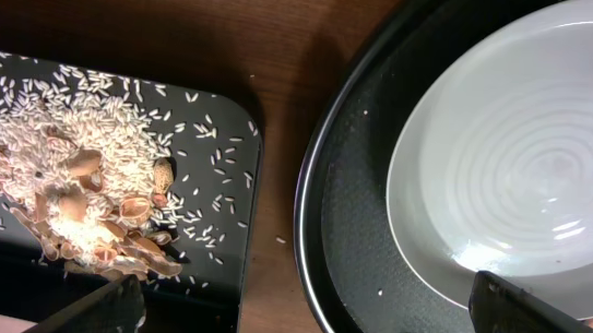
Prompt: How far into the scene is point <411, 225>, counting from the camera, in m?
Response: The camera is 0.216 m from point <411, 225>.

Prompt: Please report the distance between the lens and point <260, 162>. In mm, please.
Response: It's roughly 221 mm from the lens.

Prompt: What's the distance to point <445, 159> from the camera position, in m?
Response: 0.204 m or so.

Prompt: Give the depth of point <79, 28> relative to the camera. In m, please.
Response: Looks like 0.209 m.

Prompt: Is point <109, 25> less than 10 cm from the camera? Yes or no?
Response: No

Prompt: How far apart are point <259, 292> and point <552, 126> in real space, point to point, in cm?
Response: They're about 22.0 cm apart.

